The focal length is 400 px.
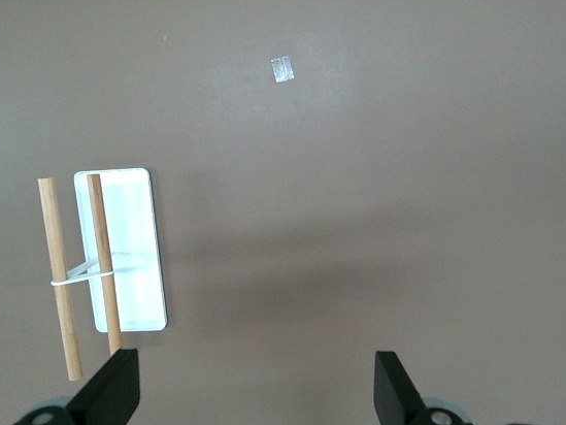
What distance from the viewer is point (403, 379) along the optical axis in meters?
0.128

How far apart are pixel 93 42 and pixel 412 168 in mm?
462

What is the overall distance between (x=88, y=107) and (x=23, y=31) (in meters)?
0.129

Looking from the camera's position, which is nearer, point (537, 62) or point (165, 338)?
point (537, 62)

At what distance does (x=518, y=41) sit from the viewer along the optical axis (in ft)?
1.670

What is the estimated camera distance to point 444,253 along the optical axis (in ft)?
1.841

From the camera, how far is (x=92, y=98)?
54.1cm

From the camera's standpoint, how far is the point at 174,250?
1.885ft

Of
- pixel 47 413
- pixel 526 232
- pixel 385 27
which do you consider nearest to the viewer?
pixel 47 413

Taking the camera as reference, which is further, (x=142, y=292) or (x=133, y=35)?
(x=142, y=292)

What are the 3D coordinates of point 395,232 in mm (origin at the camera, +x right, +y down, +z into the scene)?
(157, 28, 558)

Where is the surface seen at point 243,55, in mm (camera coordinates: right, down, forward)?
(-52, -208, 525)

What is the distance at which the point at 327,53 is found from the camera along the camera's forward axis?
0.520m

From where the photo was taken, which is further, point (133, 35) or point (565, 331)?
point (565, 331)

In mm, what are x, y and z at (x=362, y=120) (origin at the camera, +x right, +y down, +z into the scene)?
(107, -124, 533)

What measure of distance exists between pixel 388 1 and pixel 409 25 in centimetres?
4.1

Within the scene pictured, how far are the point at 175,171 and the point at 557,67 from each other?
0.525 meters

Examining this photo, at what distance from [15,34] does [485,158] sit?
654 millimetres

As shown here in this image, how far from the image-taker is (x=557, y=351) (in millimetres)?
580

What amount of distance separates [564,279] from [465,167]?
0.714ft

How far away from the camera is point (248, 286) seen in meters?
0.580

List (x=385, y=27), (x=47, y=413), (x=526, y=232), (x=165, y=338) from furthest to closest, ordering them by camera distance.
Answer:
(x=165, y=338) > (x=526, y=232) > (x=385, y=27) > (x=47, y=413)

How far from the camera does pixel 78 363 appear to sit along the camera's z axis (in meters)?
0.473
